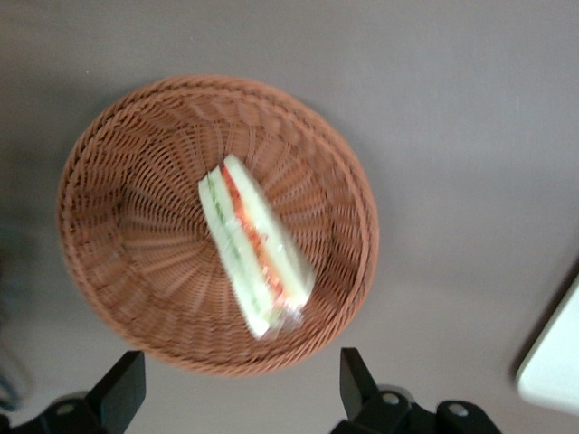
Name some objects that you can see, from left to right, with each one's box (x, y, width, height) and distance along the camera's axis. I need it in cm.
1. brown wicker basket: [58, 76, 320, 299]; 36.2 cm
2. wrapped sandwich: [198, 155, 117, 184]; 26.1 cm
3. white plastic object: [517, 278, 62, 137]; 42.4 cm

